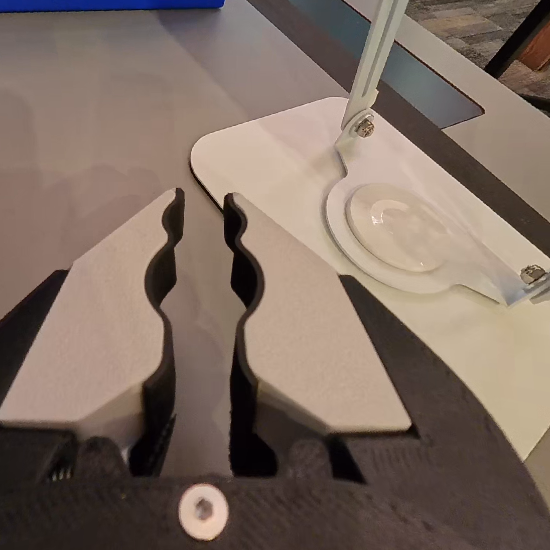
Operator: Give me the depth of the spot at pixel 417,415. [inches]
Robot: The depth is 3 inches.
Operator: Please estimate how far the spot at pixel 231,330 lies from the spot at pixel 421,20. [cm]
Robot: My estimate is 264 centimeters.
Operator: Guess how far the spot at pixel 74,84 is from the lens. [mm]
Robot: 237 millimeters, roughly.
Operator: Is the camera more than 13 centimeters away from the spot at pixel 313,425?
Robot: no
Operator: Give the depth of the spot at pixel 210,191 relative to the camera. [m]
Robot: It's about 0.22 meters away.
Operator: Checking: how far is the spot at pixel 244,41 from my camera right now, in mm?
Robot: The spot at pixel 244,41 sits about 326 millimeters away.
